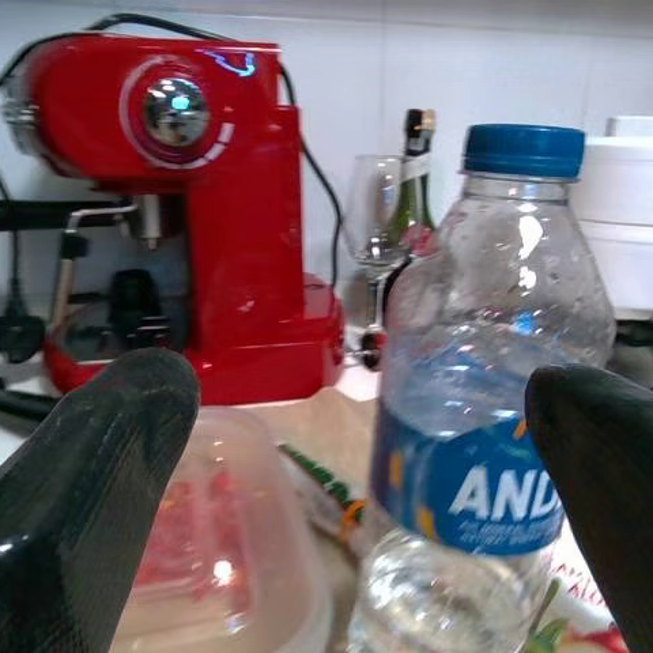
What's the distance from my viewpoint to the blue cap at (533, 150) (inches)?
It's 5 inches away.

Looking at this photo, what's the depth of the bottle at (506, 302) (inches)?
It's roughly 6 inches from the lens.

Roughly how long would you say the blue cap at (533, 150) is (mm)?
29 millimeters or so.

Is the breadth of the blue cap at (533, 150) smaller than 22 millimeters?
Yes

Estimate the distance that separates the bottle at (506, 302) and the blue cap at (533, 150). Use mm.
Roughly 39 millimeters.

